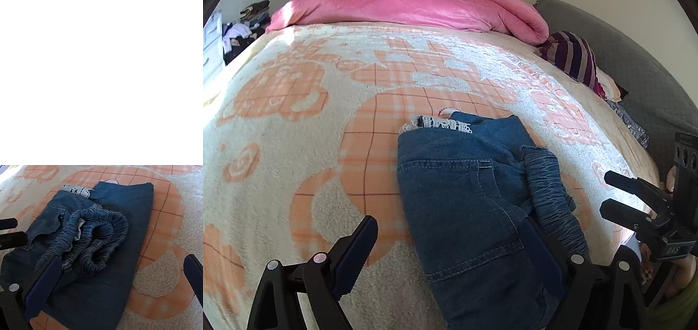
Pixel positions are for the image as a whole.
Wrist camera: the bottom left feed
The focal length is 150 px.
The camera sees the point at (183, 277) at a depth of 15.2 centimetres.
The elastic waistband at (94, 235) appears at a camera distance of 17.7 centimetres.
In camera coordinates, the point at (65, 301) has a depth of 17.9 centimetres.
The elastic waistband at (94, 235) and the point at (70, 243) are 3.2 centimetres apart.
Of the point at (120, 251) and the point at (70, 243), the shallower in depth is the point at (70, 243).
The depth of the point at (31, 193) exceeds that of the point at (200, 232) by 18.8 centimetres.
